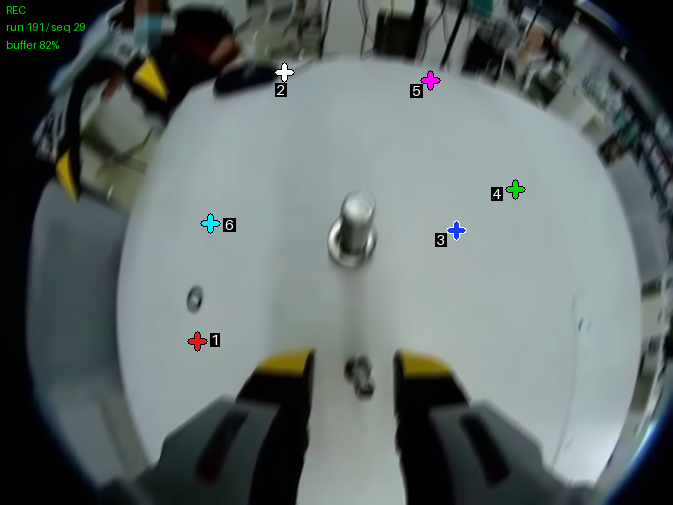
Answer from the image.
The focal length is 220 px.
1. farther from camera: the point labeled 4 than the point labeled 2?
No.
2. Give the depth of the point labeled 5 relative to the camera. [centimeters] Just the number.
25.5
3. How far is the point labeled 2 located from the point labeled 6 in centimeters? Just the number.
27.1
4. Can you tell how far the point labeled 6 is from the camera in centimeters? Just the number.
18.1
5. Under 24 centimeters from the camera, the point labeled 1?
Yes.
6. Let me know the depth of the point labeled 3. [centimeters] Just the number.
18.3
